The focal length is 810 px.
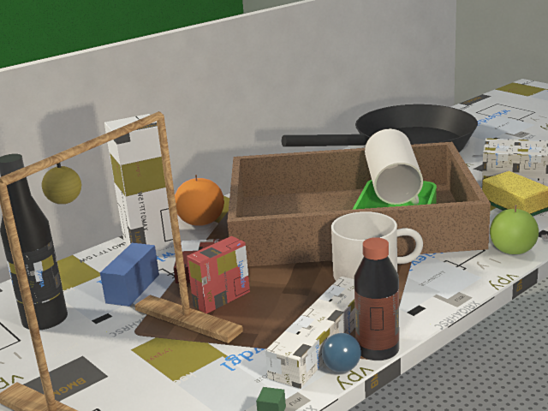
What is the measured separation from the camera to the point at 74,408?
91.9 cm

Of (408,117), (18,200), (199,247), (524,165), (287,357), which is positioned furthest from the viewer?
(408,117)

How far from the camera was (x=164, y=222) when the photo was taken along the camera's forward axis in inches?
49.03

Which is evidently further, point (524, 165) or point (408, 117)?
point (408, 117)

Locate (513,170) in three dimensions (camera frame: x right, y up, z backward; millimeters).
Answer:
(407, 59, -1357)

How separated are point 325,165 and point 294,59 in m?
0.43

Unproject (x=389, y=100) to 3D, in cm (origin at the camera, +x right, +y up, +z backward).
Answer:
(28.5, 26.0, -199.1)

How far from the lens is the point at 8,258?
1039mm

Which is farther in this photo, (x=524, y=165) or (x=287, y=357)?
(x=524, y=165)

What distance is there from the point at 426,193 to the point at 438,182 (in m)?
0.07

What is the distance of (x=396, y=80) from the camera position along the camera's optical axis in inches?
78.25

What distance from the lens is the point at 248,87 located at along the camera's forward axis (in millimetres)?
1687

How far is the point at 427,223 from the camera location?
116.5 cm

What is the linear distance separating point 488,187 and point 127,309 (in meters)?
0.61

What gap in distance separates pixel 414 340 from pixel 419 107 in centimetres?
80.4

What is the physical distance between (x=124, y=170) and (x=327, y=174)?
0.38 meters

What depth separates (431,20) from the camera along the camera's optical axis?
2012 mm

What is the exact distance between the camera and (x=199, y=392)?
927mm

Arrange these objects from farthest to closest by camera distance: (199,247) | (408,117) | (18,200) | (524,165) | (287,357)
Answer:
(408,117)
(524,165)
(199,247)
(18,200)
(287,357)

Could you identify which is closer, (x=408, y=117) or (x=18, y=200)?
(x=18, y=200)

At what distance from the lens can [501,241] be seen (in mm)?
1142

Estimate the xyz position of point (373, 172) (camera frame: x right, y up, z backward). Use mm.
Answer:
(157, 52, -1265)

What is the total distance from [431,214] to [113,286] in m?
0.46
